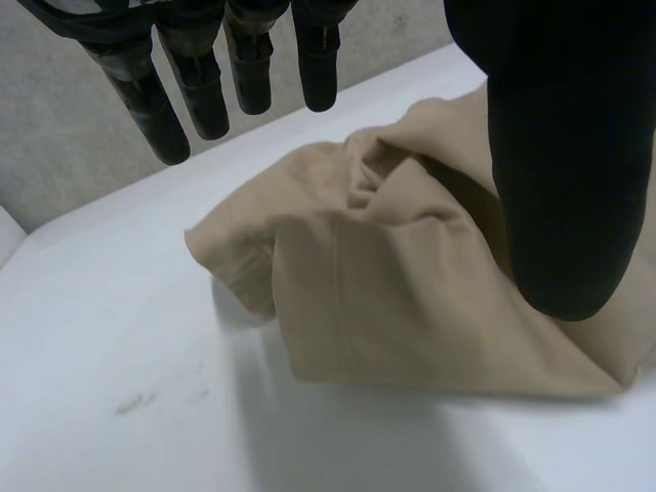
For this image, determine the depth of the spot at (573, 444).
160 mm
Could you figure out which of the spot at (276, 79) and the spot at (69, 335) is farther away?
The spot at (276, 79)
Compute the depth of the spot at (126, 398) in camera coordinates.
260 mm
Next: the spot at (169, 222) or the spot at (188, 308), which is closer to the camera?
The spot at (188, 308)
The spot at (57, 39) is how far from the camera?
608 mm
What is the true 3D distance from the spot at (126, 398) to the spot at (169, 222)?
278 mm
